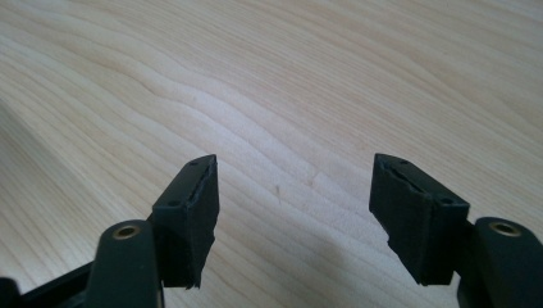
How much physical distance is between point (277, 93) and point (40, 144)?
134 mm

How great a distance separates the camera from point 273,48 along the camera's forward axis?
0.628 feet

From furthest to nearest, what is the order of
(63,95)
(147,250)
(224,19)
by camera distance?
1. (224,19)
2. (63,95)
3. (147,250)

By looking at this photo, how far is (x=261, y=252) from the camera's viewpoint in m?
0.125

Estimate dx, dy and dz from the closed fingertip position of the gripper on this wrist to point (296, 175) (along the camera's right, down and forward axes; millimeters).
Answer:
(4, 4, 32)

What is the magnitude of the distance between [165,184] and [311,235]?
0.076 meters

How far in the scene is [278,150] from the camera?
15.1 centimetres

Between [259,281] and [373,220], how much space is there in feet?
0.199

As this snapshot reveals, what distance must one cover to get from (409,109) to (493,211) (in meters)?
0.069

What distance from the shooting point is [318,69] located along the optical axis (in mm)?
182

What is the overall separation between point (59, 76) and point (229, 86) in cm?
10.8

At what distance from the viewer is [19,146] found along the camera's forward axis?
148mm

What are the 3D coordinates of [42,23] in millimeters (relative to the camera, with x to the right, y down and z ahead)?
(-163, -93, 198)

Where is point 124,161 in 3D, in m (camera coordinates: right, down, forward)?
(-0.077, 0.004, 0.145)

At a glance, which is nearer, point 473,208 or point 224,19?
point 473,208

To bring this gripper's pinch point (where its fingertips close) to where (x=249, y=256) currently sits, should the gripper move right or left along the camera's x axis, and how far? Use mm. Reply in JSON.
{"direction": "left", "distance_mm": 19}

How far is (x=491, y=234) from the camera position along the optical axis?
6.3 centimetres

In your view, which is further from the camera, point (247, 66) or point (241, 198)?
point (247, 66)

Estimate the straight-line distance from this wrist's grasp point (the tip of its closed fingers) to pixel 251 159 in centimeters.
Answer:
4.0

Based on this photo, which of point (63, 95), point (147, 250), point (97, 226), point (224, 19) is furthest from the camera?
point (224, 19)

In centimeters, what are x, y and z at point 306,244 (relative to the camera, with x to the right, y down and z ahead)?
(1.6, 4.1, 12.7)

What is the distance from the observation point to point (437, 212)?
0.222 feet

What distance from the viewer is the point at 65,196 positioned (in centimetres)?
13.5

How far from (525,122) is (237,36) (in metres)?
0.190

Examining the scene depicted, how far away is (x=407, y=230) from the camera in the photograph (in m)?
0.078

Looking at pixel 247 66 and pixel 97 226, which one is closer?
pixel 97 226

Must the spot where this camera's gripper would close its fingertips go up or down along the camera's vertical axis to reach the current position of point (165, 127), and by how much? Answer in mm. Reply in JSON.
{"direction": "up", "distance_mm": 21}
